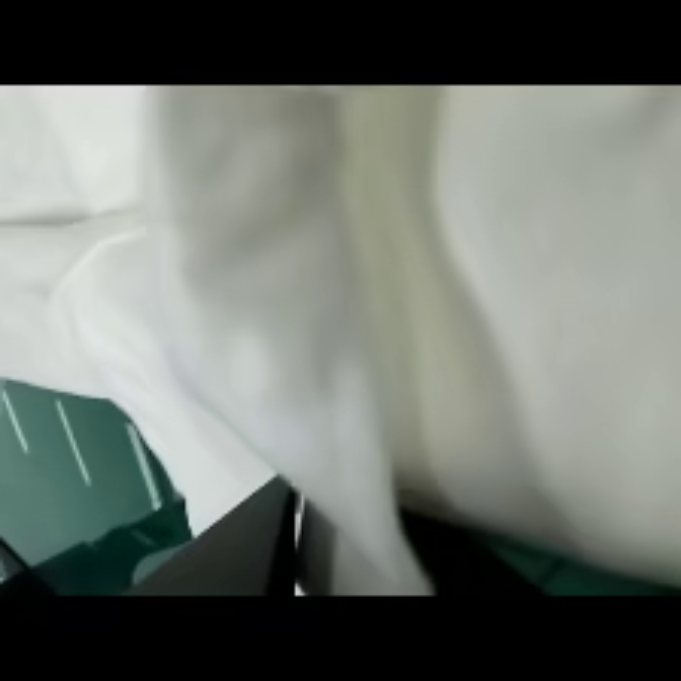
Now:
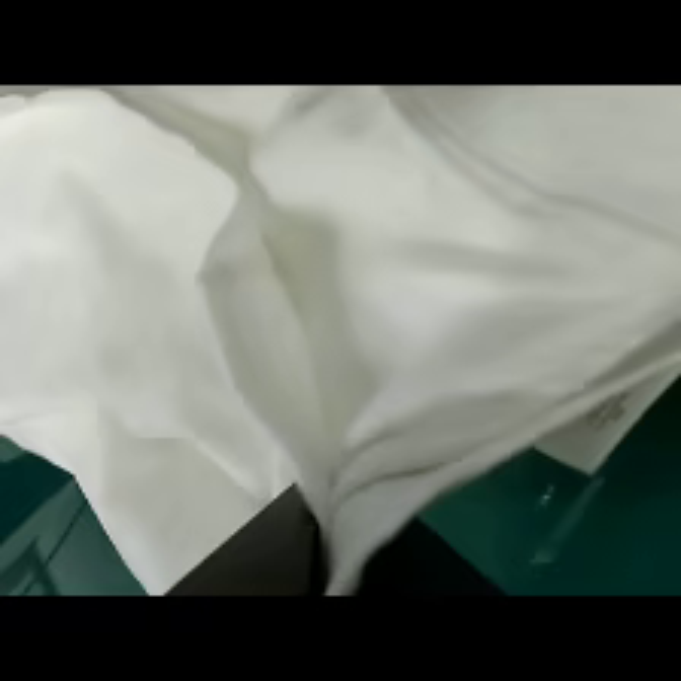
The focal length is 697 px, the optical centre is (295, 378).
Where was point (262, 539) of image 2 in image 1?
on the gripper
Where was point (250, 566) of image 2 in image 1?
on the gripper
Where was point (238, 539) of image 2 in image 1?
on the gripper
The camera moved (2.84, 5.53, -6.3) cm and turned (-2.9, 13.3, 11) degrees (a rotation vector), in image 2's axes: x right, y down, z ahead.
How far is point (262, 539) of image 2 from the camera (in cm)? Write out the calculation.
Match in image 1: it moves with the camera, so can't triangulate
Depth by eye: about 12.6 cm
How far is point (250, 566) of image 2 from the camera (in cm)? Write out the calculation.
Match in image 1: it moves with the camera, so can't triangulate
Depth by eye: about 11.5 cm
